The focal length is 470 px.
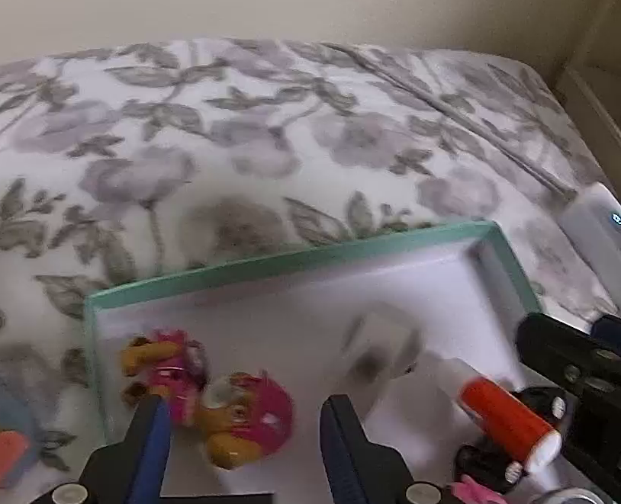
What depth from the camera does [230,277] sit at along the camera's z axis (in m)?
0.223

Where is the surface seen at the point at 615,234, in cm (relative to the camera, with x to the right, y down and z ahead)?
(22.6, -1.7, 29.3)

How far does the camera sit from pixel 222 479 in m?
0.189

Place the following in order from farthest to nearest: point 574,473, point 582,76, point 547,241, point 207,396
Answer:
1. point 582,76
2. point 547,241
3. point 574,473
4. point 207,396

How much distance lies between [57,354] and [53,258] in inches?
2.28

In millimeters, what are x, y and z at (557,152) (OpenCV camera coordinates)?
(226, -92, 378)

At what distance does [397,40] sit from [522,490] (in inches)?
15.78

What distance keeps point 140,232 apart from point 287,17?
25.3cm

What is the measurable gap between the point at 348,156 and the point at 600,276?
0.683 ft

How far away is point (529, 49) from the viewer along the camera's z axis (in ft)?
1.548

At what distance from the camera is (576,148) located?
39.1 centimetres

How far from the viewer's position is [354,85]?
36.2cm

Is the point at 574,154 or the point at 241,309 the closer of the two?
the point at 241,309

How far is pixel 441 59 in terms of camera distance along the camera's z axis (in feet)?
1.365

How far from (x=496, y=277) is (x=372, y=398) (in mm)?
111

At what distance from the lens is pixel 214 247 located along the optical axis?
10.10 inches

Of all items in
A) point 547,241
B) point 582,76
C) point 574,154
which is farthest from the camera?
point 582,76

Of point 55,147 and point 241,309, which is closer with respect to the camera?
point 241,309

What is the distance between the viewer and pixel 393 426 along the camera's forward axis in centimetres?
21.7

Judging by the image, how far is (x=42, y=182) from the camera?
0.843 ft

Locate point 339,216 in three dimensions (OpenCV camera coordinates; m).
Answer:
(0.018, -0.021, 0.285)

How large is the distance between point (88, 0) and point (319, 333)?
1.058ft

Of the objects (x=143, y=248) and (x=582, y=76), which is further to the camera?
(x=582, y=76)
